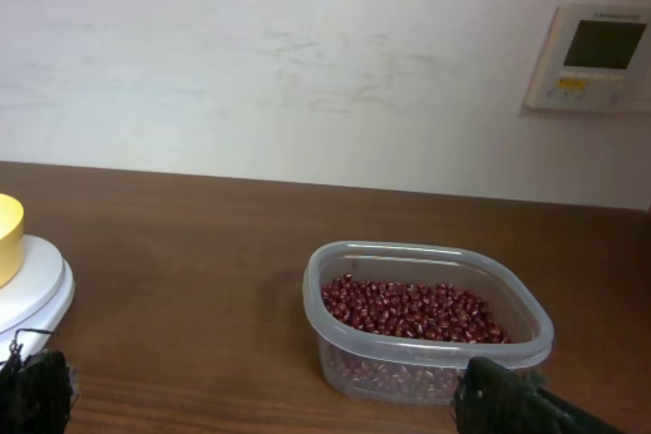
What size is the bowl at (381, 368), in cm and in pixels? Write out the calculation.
Real span ~ 15.9 cm
Opposite edges: (310, 322), (551, 322)
Apparent span = 551 - 310 = 241 px
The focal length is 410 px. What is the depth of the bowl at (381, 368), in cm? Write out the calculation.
Distance = focal length * real span / apparent span = 410 * 15.9 / 241 = 27.0 cm
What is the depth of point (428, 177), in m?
0.62
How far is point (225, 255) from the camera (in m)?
0.45
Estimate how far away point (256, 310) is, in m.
0.37
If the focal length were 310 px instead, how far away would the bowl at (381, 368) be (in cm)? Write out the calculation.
Distance = focal length * real span / apparent span = 310 * 15.9 / 241 = 20.5 cm
